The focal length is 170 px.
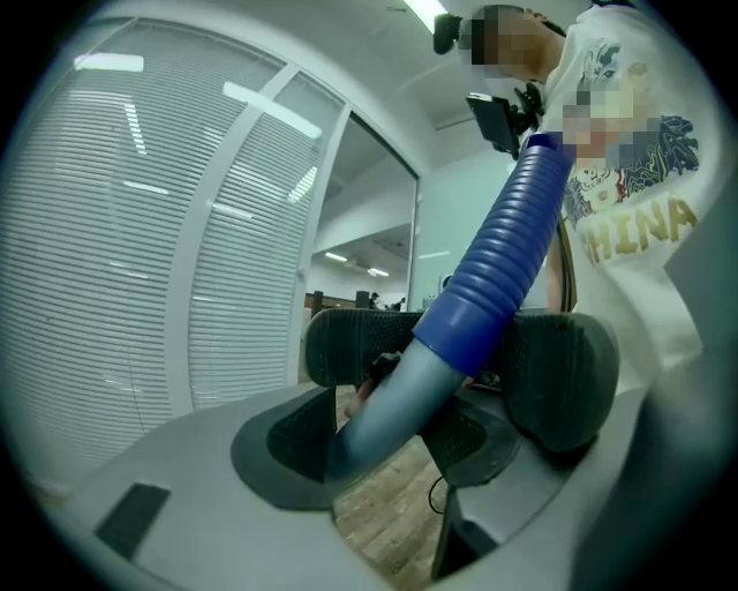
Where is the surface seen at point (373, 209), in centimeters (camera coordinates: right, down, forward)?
(-2.3, -139.7, 267.6)

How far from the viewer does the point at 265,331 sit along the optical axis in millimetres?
654

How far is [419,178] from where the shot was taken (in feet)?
4.96

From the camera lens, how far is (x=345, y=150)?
2.47m

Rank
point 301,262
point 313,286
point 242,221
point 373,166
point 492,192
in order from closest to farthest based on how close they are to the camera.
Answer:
point 242,221, point 301,262, point 492,192, point 373,166, point 313,286

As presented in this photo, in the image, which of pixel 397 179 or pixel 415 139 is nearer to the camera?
pixel 415 139

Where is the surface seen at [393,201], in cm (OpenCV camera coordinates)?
(28.6, -138.3, 238.4)

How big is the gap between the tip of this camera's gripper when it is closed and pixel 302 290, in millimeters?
737

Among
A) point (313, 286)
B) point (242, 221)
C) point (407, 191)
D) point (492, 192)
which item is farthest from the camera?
point (313, 286)

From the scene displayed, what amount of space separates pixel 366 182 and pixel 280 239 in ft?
9.46

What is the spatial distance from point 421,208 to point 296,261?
1.25 m

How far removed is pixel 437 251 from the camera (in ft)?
4.39

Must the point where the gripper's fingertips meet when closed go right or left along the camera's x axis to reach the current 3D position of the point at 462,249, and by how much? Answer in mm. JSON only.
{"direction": "right", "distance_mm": 651}

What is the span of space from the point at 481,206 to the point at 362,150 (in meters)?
2.48

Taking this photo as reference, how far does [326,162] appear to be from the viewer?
31.57 inches

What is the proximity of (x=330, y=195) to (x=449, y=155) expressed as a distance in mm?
2937

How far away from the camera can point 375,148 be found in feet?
7.94

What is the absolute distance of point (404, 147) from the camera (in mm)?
1286

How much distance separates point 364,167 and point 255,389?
11.890 feet

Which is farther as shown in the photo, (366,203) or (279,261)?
(366,203)

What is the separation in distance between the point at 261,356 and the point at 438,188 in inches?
69.05

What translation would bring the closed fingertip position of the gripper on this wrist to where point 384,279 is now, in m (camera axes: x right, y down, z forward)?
(0.269, -0.460, 4.599)

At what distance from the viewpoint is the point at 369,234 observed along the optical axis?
105.96 inches

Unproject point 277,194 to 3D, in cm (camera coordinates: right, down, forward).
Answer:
(-43.0, -44.5, 65.0)

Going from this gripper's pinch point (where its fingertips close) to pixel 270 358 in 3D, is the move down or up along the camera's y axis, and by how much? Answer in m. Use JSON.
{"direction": "down", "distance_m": 0.223}

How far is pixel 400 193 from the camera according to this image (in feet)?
7.59

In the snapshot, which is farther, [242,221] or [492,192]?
[492,192]
